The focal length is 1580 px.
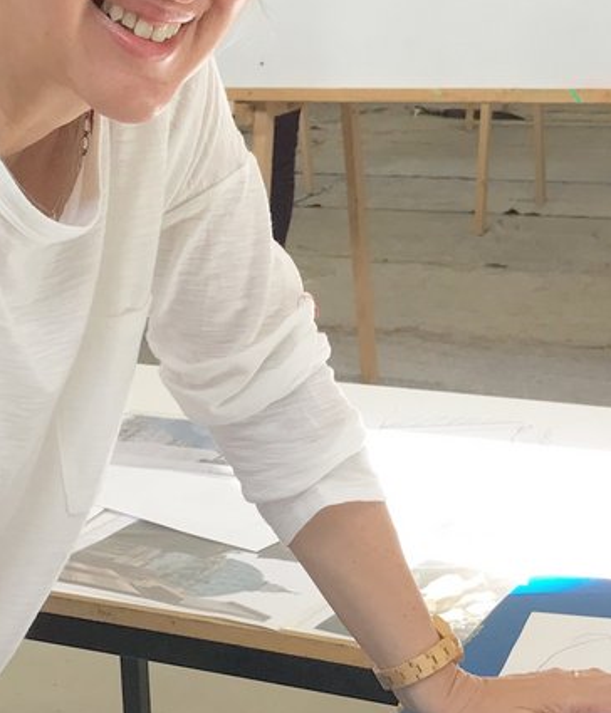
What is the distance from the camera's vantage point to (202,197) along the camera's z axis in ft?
3.51

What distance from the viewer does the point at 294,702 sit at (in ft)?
8.38

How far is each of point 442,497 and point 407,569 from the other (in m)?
0.45

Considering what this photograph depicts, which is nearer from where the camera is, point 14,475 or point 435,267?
point 14,475

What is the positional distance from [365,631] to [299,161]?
20.6 ft

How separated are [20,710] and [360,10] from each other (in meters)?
1.48

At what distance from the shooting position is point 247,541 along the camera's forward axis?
1471 mm

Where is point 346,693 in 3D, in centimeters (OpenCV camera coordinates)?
(3, 27, 127)

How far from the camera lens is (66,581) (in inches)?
54.3

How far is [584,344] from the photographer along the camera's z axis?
4.33 metres

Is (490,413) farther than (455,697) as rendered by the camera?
Yes

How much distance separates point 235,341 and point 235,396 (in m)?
0.04

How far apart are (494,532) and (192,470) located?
367mm

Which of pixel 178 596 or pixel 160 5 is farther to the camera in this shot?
pixel 178 596

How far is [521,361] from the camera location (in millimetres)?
4214

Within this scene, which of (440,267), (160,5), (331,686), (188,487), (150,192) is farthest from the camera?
(440,267)

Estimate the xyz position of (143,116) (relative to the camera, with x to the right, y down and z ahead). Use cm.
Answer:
(-9, -13, 88)

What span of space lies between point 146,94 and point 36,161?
0.36 feet

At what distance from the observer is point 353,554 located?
109 cm

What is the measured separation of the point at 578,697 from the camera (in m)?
1.02

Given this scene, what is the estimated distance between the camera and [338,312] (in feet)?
15.9

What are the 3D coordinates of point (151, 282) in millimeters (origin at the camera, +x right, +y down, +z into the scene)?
(-101, -49, 1059)

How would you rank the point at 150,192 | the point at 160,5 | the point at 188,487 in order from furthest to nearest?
the point at 188,487 → the point at 150,192 → the point at 160,5
